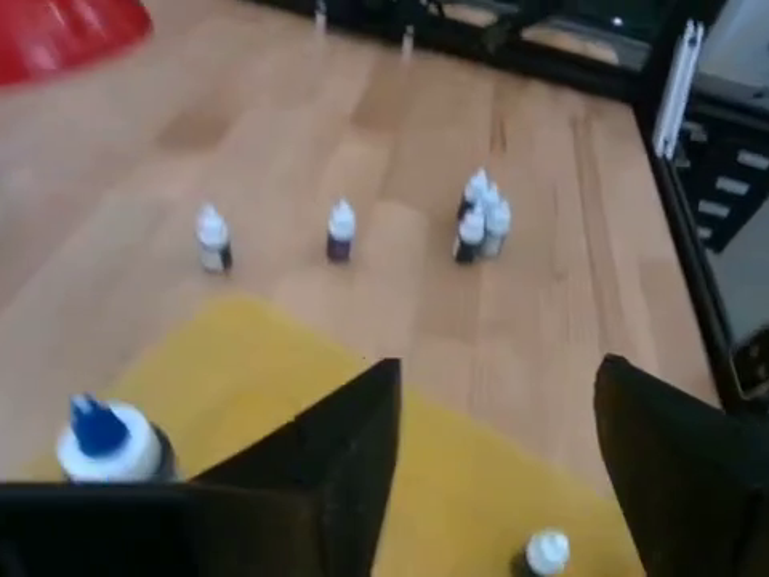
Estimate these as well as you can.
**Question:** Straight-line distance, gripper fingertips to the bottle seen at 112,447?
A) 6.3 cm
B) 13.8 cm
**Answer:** B)

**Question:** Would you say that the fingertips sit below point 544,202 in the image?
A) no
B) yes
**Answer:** B)

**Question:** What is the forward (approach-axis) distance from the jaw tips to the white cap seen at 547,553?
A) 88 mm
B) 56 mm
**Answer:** A)

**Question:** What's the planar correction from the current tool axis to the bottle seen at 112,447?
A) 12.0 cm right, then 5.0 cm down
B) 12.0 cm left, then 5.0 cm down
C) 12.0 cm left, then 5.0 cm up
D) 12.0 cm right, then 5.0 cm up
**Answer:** B)

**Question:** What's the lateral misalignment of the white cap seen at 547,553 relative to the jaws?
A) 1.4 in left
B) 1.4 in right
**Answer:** B)

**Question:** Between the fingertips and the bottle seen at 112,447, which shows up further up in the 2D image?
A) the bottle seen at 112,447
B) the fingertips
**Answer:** B)

